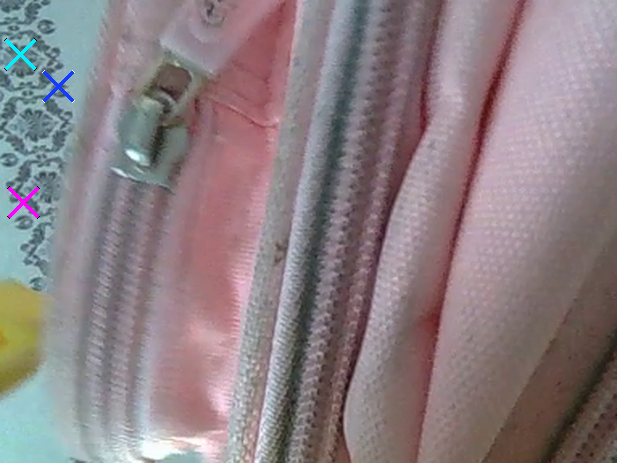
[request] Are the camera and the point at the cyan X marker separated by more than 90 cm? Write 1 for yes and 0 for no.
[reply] 0
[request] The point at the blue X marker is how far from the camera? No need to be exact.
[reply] 66 cm.
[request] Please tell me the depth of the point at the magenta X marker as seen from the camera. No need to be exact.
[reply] 64 cm.
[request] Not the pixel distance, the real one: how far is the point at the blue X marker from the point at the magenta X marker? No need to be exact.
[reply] 12 cm.
